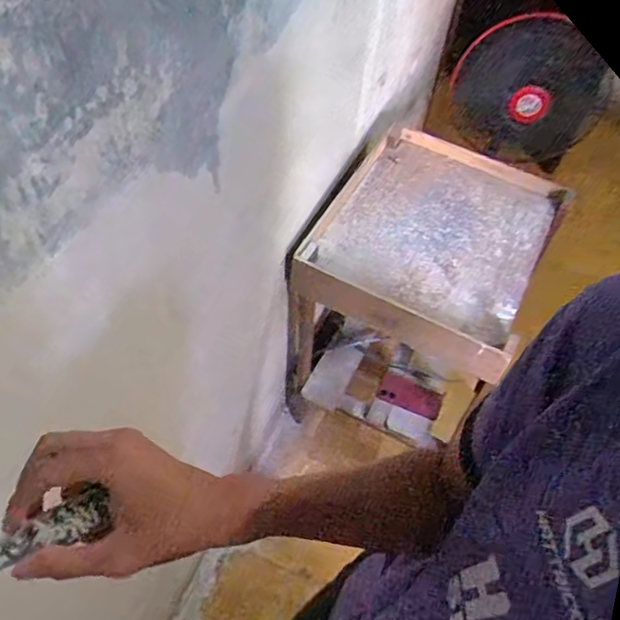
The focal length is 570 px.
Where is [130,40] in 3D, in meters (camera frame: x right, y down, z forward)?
(-0.152, -0.228, 0.487)

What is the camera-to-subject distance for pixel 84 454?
0.366 meters

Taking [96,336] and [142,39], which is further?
[96,336]

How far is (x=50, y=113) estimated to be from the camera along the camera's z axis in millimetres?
438

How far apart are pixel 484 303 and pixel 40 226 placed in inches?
35.89

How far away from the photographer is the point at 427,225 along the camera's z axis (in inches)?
51.33

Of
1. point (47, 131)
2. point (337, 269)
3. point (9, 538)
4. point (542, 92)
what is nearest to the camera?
point (9, 538)

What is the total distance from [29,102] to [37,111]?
0.42 inches

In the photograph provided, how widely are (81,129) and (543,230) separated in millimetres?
1127

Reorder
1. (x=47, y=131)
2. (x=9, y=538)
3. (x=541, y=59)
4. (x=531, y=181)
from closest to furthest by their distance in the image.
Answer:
(x=9, y=538)
(x=47, y=131)
(x=531, y=181)
(x=541, y=59)

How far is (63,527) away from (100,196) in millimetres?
299

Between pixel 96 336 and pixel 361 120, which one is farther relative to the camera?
pixel 361 120

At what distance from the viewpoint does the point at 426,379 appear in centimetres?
160.7

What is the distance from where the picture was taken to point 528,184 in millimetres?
1429

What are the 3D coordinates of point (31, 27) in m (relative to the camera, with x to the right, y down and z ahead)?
(-0.188, -0.190, 0.388)

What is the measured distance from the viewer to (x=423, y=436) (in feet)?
5.051

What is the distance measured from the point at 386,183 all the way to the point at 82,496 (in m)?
1.132

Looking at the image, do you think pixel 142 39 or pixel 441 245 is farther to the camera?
pixel 441 245

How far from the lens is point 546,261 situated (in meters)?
1.277

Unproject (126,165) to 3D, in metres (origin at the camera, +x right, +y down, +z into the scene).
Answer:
(-0.174, -0.138, 0.546)

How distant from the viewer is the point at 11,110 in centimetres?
40.2

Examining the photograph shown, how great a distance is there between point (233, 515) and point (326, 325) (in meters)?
1.188

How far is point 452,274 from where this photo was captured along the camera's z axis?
47.30 inches
